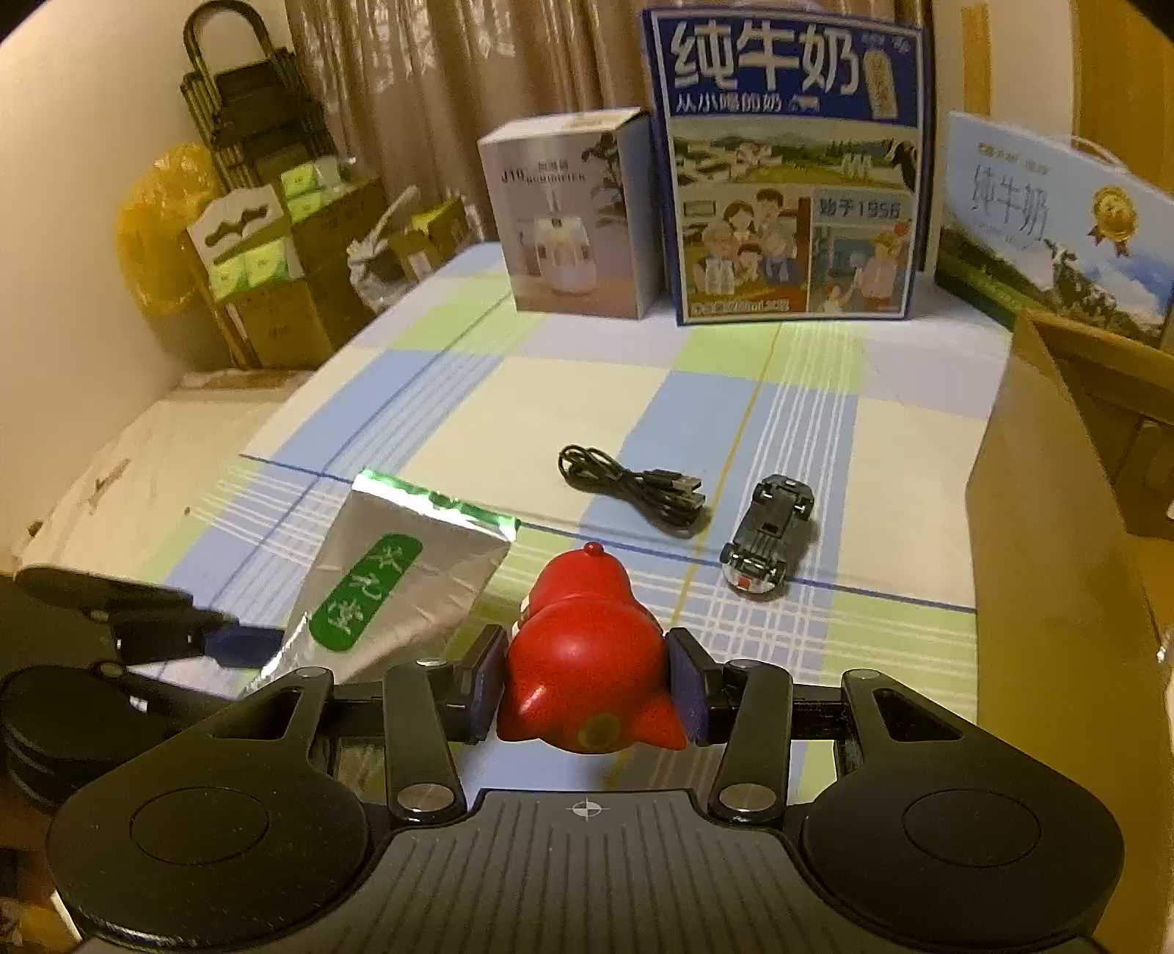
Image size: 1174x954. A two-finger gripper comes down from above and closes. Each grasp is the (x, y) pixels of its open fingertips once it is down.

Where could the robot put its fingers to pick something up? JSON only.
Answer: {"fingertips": [[593, 519], [660, 464]]}

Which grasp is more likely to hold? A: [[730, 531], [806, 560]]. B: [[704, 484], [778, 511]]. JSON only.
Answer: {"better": "A", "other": "finger_hits_object"}

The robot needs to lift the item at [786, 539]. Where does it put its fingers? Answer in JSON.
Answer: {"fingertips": [[723, 527], [814, 563]]}

